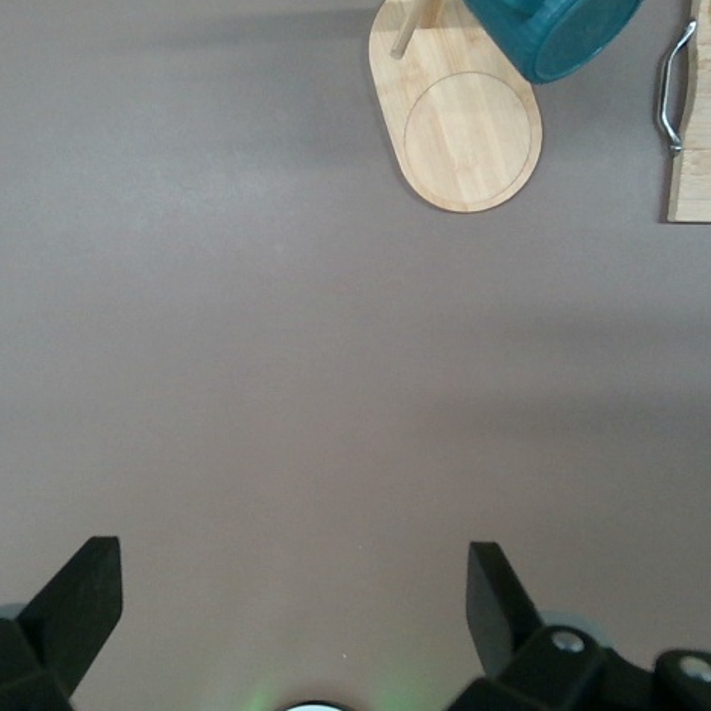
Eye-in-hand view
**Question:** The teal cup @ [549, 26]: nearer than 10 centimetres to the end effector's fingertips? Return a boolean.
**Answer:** false

